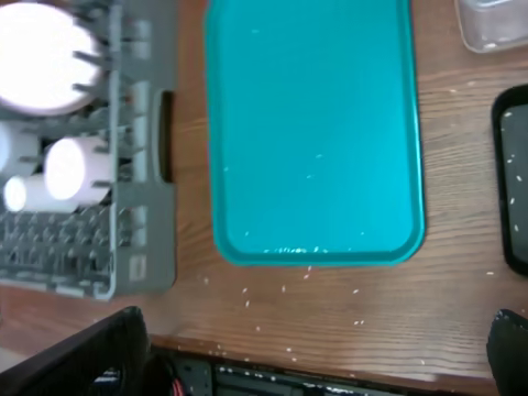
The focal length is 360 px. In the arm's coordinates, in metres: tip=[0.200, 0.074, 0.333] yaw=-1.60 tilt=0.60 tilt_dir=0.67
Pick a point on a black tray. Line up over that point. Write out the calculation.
Black tray: at (513, 165)
Spot straight below the gripper: (438, 233)
Error right in the image ≈ 0.077 m
Error up in the image ≈ 0.075 m
Image right, in the arm's axes = (cos(yaw), sin(yaw)) = (cos(-1.60), sin(-1.60)) = (-0.029, -1.000)
Image up, in the arm's axes = (-sin(yaw), cos(yaw)) = (1.000, -0.029)
Move = error right × image right + error up × image up = 0.077 × (-0.029, -1.000) + 0.075 × (1.000, -0.029) = (0.073, -0.079) m
New position = tip + move = (0.200, 0.074) + (0.073, -0.079) = (0.273, -0.005) m
Length of the move = √(0.073² + (-0.079)²) = 0.108 m
Lined up already (within 0.02 m)? 0.108 ≥ 0.02, so no
